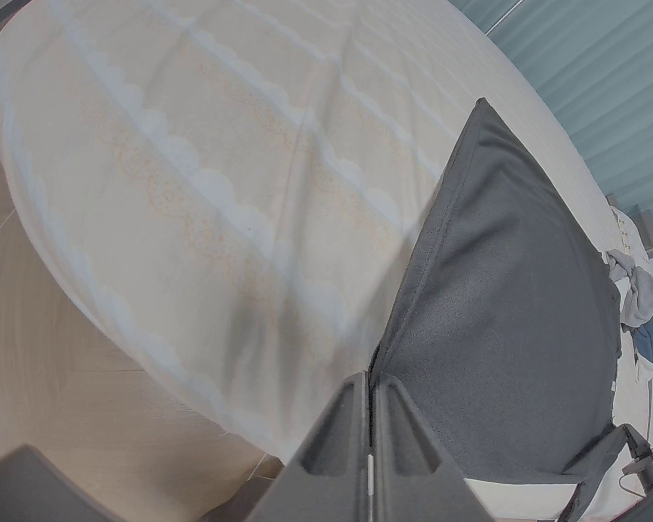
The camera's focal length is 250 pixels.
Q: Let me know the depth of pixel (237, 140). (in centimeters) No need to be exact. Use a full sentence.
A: The range from the camera to pixel (237, 140) is 13 centimeters.
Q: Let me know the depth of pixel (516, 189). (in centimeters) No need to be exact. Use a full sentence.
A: The range from the camera to pixel (516, 189) is 23 centimeters.
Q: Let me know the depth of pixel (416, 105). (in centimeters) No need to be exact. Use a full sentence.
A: The range from the camera to pixel (416, 105) is 21 centimeters.
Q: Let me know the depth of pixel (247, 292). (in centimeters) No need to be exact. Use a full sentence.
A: The range from the camera to pixel (247, 292) is 11 centimeters.
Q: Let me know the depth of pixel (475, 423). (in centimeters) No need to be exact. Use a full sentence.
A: The range from the camera to pixel (475, 423) is 12 centimeters.
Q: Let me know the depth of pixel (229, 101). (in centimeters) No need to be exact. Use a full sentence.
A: The range from the camera to pixel (229, 101) is 13 centimeters.
